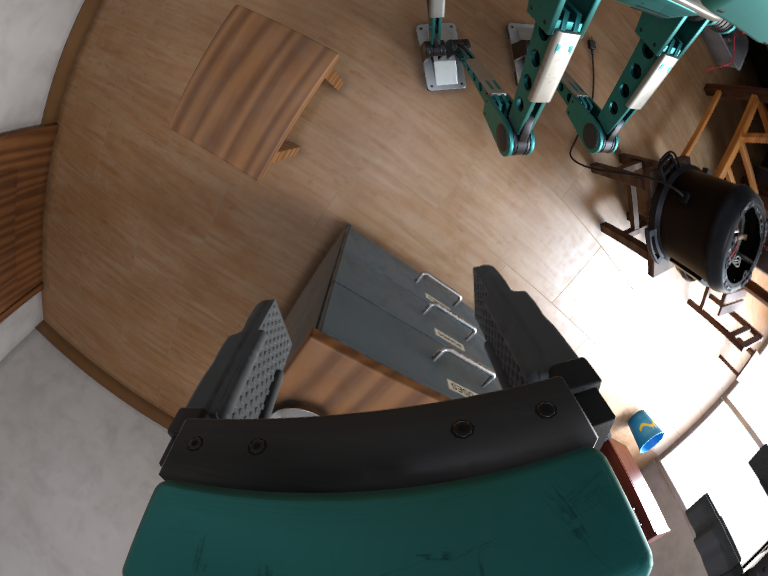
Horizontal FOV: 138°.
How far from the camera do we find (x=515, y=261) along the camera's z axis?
3.425 feet

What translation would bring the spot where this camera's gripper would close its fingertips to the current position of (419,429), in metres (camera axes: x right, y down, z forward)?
(0.011, 0.018, -0.094)

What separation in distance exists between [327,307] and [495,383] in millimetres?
426

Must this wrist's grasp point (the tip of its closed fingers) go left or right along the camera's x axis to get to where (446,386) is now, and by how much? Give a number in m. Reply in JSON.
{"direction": "right", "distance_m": 0.114}

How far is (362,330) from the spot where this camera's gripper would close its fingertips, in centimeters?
36.8

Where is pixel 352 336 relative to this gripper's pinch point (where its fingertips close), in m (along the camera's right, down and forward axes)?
(-0.045, 0.065, 0.331)

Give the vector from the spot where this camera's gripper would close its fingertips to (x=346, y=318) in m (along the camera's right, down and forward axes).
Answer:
(-0.057, 0.040, 0.360)

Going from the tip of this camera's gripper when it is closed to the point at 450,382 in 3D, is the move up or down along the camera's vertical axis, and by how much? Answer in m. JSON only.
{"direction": "down", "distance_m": 0.162}

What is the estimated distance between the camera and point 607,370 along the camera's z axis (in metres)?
1.327

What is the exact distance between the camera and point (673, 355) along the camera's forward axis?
1.326 m

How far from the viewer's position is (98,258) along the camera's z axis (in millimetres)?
998

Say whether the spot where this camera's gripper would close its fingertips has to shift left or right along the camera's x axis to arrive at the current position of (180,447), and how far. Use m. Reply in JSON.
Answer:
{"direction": "left", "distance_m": 0.045}

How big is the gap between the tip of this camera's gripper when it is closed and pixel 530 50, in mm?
447

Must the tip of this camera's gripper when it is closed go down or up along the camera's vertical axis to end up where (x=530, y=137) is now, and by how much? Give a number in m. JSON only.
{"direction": "up", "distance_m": 0.278}

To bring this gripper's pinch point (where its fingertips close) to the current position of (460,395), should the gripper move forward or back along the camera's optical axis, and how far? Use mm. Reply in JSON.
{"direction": "forward", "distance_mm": 387}

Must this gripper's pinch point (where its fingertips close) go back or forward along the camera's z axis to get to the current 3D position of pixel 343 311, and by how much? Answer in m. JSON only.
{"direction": "forward", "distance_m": 0.371}

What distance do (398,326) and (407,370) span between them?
118mm

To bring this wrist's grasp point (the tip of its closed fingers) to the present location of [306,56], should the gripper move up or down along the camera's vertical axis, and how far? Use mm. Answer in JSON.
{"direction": "up", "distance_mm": 440}

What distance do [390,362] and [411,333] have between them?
5.24 inches

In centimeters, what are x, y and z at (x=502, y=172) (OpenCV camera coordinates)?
(36.9, -35.9, 90.2)
